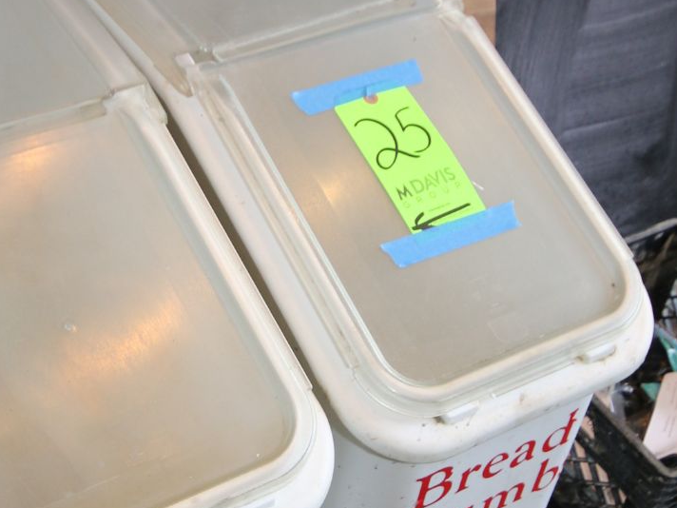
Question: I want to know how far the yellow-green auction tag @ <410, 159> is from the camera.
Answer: 4.3 feet

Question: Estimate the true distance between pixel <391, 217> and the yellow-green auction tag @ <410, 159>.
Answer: 0.2 feet

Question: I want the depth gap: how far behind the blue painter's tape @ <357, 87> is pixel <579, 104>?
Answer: 1.6 feet

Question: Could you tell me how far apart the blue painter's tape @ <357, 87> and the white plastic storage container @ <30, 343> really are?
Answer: 1.2 feet

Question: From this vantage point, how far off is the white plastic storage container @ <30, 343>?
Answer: 3.8 feet

